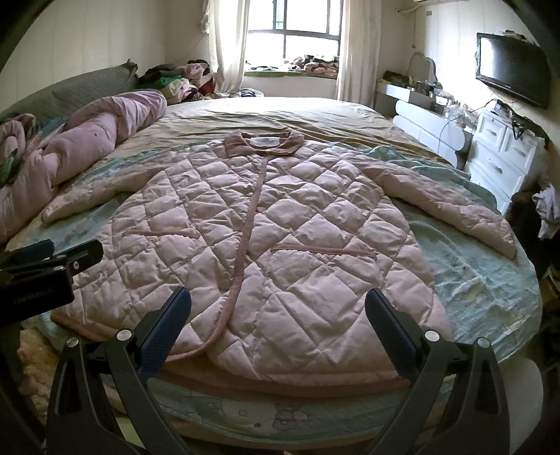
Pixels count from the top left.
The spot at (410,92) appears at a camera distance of 1523 mm.
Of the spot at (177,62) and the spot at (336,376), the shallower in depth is the spot at (336,376).
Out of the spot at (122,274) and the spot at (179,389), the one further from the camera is the spot at (122,274).
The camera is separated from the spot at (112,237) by 278 mm.
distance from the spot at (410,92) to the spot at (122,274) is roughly 2475 mm
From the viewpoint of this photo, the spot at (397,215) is 327 mm away.
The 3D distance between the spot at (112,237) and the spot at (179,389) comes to 260 mm.
